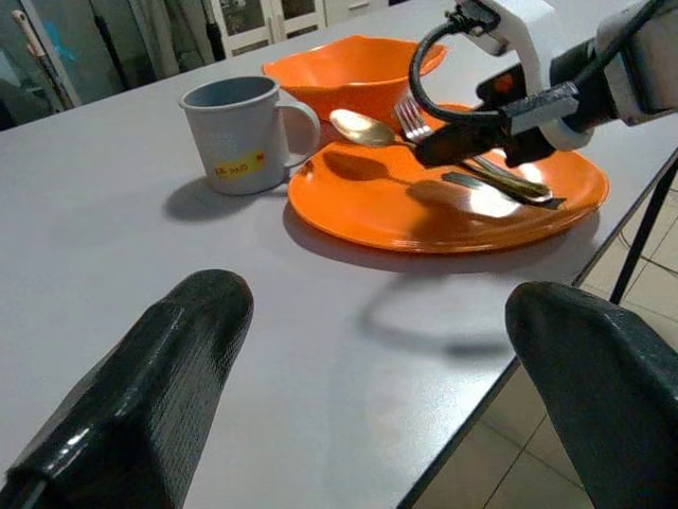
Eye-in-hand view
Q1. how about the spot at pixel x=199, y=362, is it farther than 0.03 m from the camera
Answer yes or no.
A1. yes

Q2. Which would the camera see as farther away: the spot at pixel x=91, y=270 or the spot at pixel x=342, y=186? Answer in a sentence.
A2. The spot at pixel x=342, y=186 lies farther out.

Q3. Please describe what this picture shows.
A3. A robotic gripper holds cutlery above an orange plate on a pale table, beside a mug and an orange bowl, while two black gripper fingers appear in the foreground.

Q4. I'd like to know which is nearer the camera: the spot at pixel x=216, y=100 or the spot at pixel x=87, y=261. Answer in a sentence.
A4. The spot at pixel x=87, y=261 is the nearer one.

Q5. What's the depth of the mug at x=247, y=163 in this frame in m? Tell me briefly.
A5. Roughly 0.346 m.

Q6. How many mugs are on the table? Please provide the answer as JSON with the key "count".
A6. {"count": 1}

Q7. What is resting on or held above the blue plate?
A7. The plate is orange, not blue; cutlery.

